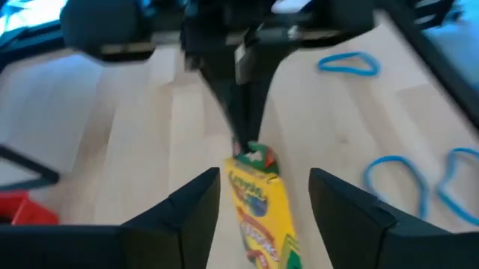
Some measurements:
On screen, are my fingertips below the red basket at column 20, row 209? No.
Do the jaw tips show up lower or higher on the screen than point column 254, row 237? In the photo, the jaw tips appear higher than point column 254, row 237.
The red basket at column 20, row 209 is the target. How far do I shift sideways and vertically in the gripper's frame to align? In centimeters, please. To center the red basket at column 20, row 209 on the tool axis, the gripper moves 23.0 cm left and 9.4 cm down.
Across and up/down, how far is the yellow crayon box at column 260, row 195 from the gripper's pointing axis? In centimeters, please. The in-plane displacement from the gripper axis to the yellow crayon box at column 260, row 195 amounts to 0.2 cm right and 3.3 cm down.
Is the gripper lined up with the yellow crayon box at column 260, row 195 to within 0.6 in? no
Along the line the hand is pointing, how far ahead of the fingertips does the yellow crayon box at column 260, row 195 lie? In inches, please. 1.5 in from the fingertips.
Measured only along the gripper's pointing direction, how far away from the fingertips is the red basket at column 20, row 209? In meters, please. The red basket at column 20, row 209: 0.102 m.
